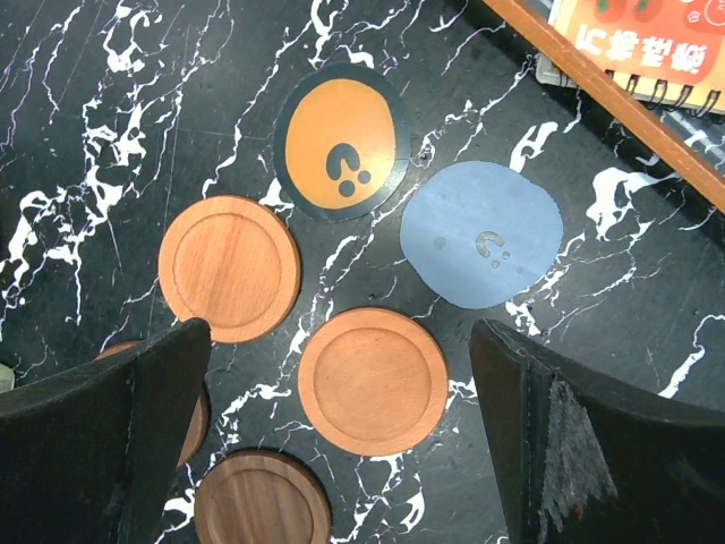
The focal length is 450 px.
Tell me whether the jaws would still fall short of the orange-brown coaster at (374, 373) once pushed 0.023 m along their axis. Yes.
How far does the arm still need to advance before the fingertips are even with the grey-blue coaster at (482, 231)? 9.7 cm.
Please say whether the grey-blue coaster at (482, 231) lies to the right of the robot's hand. Yes.
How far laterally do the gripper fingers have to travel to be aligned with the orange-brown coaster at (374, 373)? 1.5 cm right.
